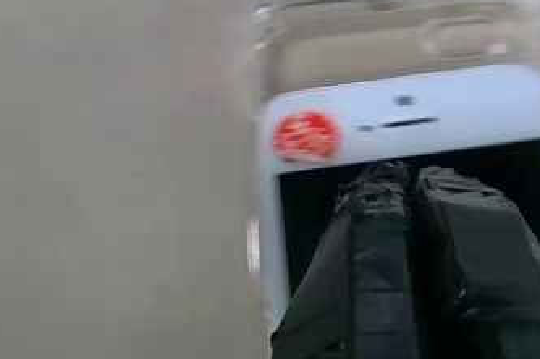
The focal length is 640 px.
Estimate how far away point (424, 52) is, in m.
0.126
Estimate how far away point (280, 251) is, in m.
0.106
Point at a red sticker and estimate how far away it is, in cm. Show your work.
Pixel: (306, 135)
Edges: (274, 137), (338, 137)
Size in pixels = 338 - 274 = 64 px
Real size ≈ 1.1 cm
Depth = focal length * real size / size in pixels = 640 * 1.1 / 64 = 11.0 cm
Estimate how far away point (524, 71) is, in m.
0.119
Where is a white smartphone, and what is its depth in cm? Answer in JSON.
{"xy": [492, 122], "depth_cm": 11.4}
